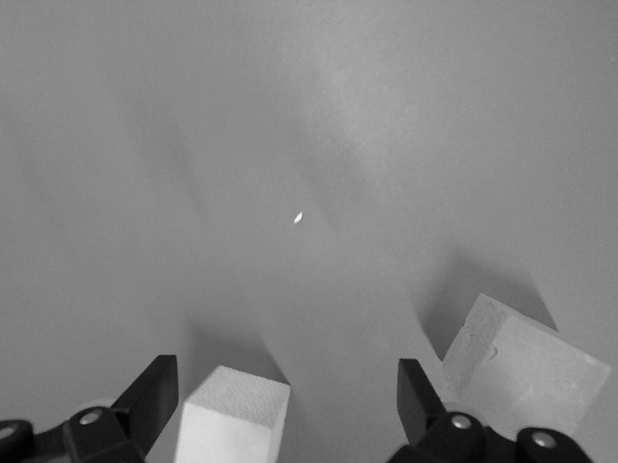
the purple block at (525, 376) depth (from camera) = 208 millimeters
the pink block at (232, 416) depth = 238 millimeters
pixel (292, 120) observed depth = 275 millimeters
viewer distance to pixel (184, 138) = 289 millimeters
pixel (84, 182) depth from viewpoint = 304 millimeters
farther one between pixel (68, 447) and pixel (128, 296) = Pixel (128, 296)
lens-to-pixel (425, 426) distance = 115 millimeters
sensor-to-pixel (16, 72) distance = 307 millimeters
